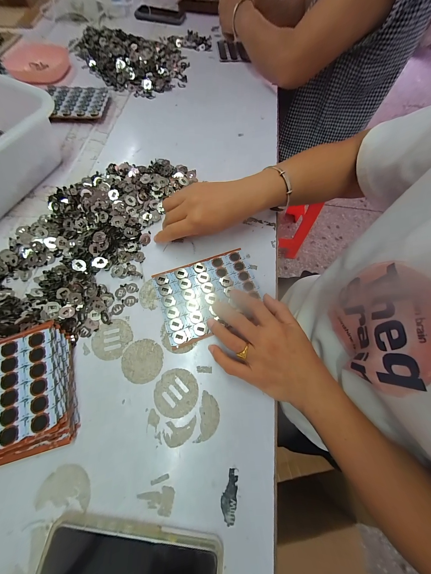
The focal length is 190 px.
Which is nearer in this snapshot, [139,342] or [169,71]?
[139,342]

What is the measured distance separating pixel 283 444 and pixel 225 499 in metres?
0.24

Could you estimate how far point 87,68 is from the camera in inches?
20.83

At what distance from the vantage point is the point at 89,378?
24.7 centimetres

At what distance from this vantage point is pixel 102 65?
1.680ft

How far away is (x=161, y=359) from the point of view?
256mm

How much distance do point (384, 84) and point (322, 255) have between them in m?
0.85

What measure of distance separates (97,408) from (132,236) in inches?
9.71

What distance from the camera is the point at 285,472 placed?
49.6 cm

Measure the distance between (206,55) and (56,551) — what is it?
102.8 centimetres

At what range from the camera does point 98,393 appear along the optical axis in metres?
0.24

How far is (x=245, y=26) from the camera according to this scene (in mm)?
503

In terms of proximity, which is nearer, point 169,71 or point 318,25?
point 318,25

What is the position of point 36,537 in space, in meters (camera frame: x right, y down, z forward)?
(-0.178, 0.249, 0.191)

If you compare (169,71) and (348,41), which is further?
(169,71)

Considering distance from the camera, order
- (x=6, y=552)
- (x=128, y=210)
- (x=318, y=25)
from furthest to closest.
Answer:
(x=318, y=25) > (x=128, y=210) > (x=6, y=552)

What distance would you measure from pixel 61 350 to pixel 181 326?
0.15 metres

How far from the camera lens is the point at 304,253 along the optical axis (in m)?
1.24

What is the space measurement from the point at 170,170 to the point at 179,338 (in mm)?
316

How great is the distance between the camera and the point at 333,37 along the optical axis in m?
0.40

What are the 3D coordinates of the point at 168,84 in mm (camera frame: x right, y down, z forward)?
(-124, -530, 503)

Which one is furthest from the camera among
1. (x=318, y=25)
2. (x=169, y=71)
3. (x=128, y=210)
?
(x=169, y=71)

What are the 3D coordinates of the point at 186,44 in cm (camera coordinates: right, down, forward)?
(-9.0, -74.4, 59.0)
